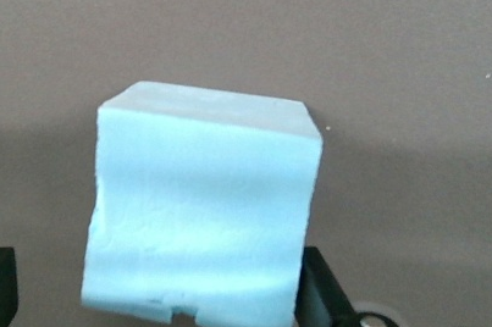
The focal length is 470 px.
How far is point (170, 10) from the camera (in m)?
0.178
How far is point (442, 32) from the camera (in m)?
0.169
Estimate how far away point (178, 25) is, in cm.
17.8
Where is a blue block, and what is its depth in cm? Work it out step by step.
Position in the image: (206, 171)
Opposite edges: (96, 190), (306, 224)
Size in pixels = √((306 - 96)² + (224 - 190)²) = 213 px
Actual size ≈ 5.8 cm
Depth = focal length · actual size / size in pixels = 470 · 5.8 / 213 = 12.8 cm
